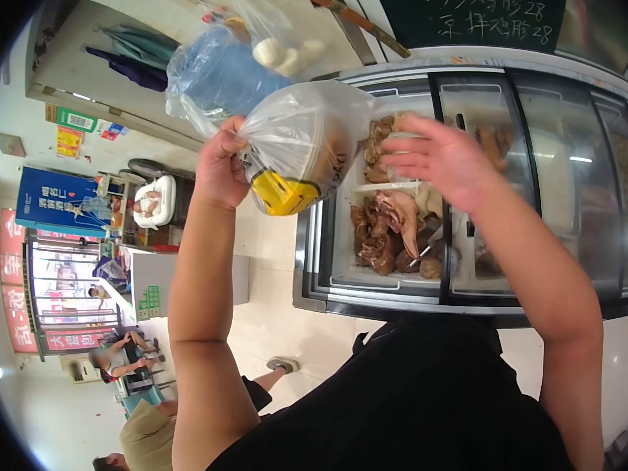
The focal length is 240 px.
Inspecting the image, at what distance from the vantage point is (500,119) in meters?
0.579

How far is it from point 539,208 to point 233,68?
0.861 metres

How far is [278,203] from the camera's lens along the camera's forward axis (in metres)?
0.267

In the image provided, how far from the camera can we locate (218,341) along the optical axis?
13.55 inches

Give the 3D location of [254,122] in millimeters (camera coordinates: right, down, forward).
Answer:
(-66, -120, 234)

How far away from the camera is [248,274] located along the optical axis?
189.3 centimetres

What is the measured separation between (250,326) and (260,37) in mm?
1937

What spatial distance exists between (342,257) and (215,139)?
636 mm

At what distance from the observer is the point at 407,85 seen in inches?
25.30

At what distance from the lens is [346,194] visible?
82.0 centimetres

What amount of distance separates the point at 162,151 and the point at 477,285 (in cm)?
182.2

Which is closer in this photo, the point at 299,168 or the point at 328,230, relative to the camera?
the point at 299,168

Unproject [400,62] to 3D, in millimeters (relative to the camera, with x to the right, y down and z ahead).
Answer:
(271, -565, 597)

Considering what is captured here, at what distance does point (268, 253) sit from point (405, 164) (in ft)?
5.047

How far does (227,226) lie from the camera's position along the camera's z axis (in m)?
0.311

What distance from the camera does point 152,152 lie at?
4.480ft

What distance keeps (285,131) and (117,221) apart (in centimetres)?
271.5

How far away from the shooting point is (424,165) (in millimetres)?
286

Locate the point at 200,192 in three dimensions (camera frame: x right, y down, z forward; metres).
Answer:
(-0.135, -0.051, 0.263)
